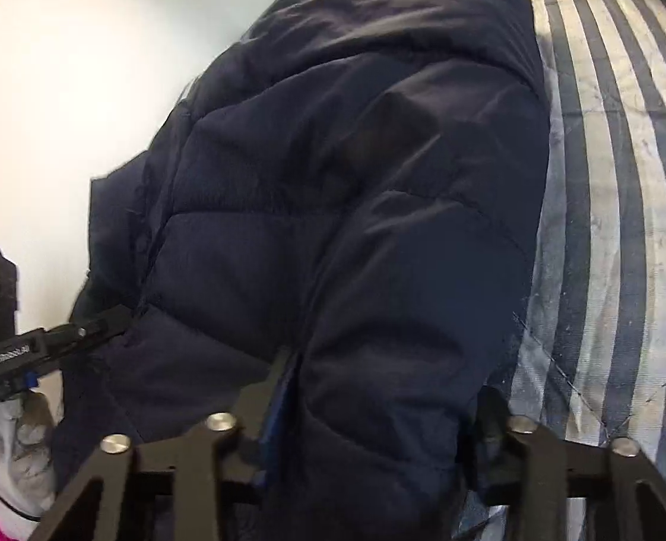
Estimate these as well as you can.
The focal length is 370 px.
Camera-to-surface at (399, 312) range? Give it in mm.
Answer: Seen from the camera, the surface at (399, 312) lies at a depth of 95 mm.
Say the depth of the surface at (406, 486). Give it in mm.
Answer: In this image, the depth of the surface at (406, 486) is roughly 83 mm.
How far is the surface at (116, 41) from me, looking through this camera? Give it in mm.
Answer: The distance from the camera to the surface at (116, 41) is 420 mm.
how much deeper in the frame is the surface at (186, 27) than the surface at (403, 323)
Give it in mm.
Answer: Seen from the camera, the surface at (186, 27) lies further off than the surface at (403, 323) by about 410 mm.
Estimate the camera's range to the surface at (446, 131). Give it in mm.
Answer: In camera coordinates, the surface at (446, 131) has a depth of 108 mm.
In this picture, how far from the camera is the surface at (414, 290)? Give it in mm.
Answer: The distance between the camera and the surface at (414, 290) comes out to 95 mm.
